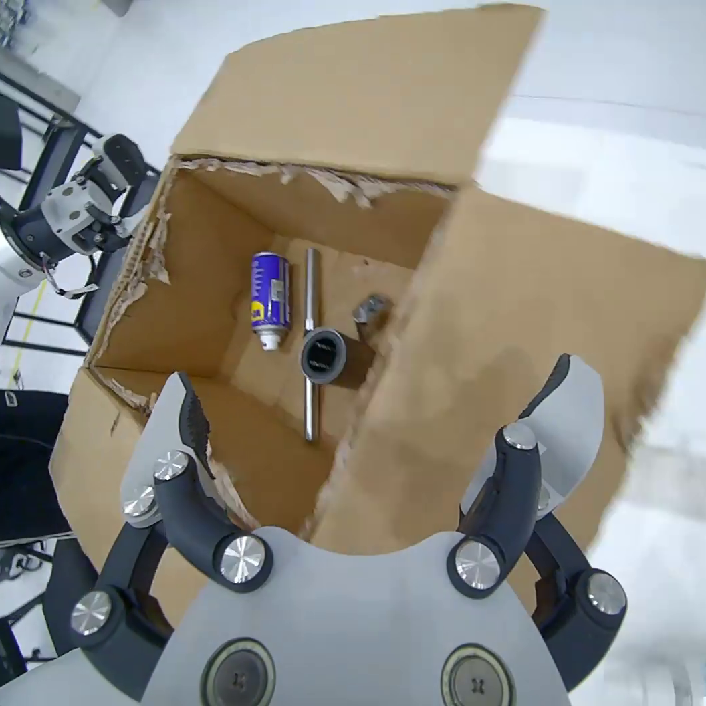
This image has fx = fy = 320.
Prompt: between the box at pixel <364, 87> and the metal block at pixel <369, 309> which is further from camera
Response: The metal block

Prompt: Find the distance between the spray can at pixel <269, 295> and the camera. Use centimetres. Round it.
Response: Approx. 37cm

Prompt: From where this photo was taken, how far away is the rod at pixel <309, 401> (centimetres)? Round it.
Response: Approx. 36cm

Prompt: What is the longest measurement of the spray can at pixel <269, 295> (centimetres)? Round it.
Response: Approx. 12cm

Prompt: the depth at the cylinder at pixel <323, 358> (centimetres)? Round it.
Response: Approx. 31cm

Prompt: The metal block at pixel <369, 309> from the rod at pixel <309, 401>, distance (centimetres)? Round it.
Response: Approx. 12cm

